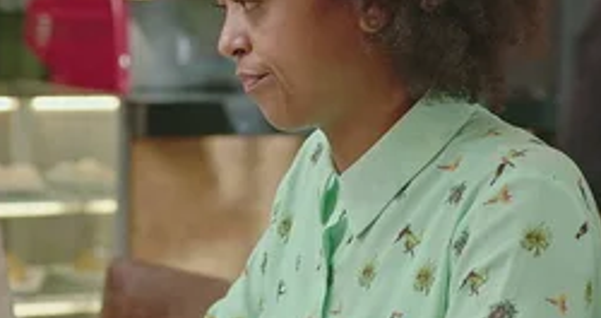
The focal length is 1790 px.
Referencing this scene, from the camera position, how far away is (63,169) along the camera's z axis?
4.55 metres

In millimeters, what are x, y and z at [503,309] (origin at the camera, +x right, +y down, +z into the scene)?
(160, 119, 1429)

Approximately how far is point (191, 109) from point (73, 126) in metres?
0.30

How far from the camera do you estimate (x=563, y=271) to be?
145 centimetres

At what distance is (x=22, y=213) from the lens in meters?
4.55

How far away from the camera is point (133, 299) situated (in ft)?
8.54

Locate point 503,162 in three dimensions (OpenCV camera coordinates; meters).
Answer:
(0.17, 0.00, 1.53)

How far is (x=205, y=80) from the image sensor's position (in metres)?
4.70

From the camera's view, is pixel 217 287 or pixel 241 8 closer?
pixel 241 8

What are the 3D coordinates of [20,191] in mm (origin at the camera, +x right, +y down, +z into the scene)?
(-710, 82, 4521)

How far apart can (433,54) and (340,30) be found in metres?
0.09

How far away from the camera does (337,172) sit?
173 centimetres

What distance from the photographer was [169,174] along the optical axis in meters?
4.52

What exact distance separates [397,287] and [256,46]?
0.84ft

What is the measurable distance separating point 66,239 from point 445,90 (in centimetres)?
310

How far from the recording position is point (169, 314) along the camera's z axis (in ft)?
8.27

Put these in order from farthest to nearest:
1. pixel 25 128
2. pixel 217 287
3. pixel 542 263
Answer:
pixel 25 128
pixel 217 287
pixel 542 263

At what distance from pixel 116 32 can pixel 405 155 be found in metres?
3.15

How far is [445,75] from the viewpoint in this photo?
5.38ft

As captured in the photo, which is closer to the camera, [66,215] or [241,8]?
[241,8]

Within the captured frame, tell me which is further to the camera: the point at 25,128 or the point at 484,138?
the point at 25,128

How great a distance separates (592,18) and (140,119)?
53.5 inches

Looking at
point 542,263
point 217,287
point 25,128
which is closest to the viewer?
point 542,263
